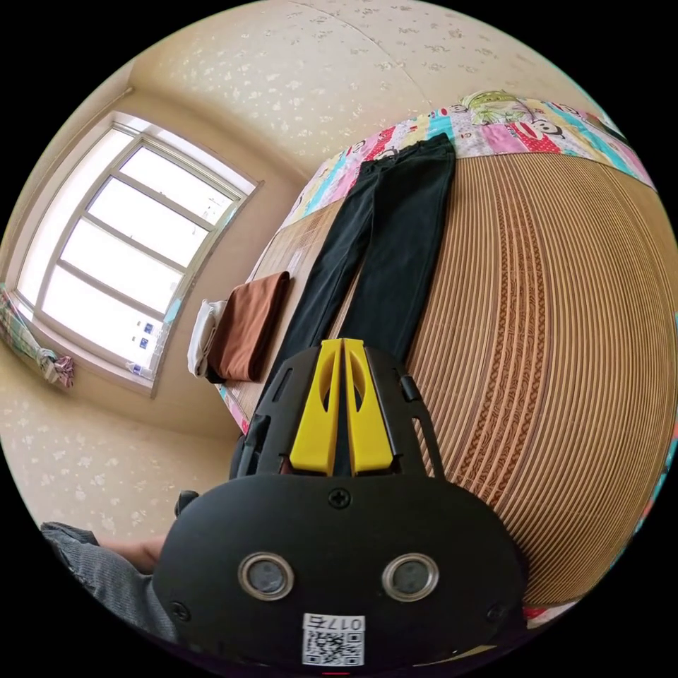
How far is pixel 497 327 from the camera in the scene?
23.7 cm

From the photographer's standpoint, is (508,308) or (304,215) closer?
(508,308)

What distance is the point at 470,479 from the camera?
0.192 m

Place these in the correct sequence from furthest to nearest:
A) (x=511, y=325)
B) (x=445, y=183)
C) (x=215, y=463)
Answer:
(x=215, y=463) → (x=445, y=183) → (x=511, y=325)

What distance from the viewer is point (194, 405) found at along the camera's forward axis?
5.169 feet

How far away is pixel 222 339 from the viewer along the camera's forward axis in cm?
80.9

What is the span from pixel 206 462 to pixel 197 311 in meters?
1.351

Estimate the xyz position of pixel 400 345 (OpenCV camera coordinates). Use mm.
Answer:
(104, -4, 334)

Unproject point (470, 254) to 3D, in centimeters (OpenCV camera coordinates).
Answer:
(24.2, -17.3, 30.0)

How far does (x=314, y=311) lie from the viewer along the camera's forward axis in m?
0.536

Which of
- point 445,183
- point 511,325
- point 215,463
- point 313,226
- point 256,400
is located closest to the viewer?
point 511,325

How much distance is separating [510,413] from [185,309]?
205.9 cm

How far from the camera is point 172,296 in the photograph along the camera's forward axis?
4.787ft

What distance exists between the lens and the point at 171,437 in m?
1.345

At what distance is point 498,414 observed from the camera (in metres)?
0.201

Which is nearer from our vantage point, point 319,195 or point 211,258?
point 319,195

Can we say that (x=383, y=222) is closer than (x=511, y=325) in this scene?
No

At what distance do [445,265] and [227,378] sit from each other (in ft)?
2.790

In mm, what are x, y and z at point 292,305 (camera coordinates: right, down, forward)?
(-166, -146, 669)

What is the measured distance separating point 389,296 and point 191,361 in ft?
3.169

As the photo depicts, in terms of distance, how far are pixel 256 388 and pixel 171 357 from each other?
4.803 ft

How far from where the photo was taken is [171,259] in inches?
55.07

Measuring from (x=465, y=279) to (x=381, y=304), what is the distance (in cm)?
16.9
